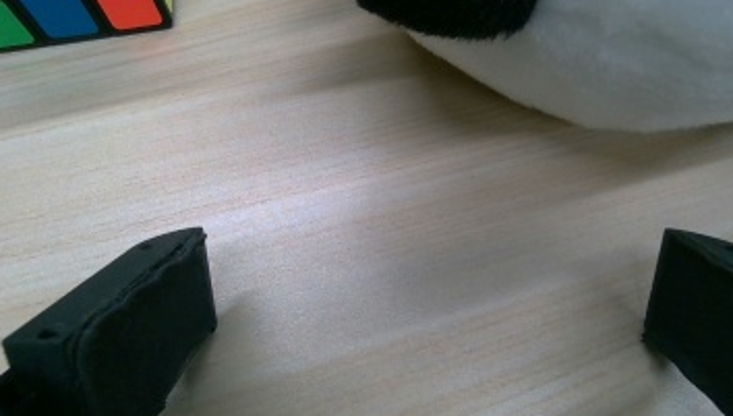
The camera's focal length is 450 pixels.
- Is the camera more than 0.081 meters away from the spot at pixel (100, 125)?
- Yes
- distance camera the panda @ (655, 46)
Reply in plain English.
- The distance between the lens and the panda @ (655, 46) is 0.066 meters.
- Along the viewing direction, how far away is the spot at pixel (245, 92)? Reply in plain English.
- The scene depth at the spot at pixel (245, 92) is 0.131 meters.
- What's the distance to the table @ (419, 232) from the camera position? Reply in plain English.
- The table @ (419, 232) has a depth from the camera of 0.106 meters.
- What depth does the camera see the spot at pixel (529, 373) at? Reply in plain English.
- The spot at pixel (529, 373) lies at roughly 0.090 meters from the camera.
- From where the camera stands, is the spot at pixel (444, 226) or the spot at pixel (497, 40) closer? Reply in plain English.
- Of the spot at pixel (444, 226) and the spot at pixel (497, 40), the one in front from the camera's view is the spot at pixel (497, 40).
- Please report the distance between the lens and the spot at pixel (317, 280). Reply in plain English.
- The spot at pixel (317, 280) lies at roughly 0.102 meters from the camera.
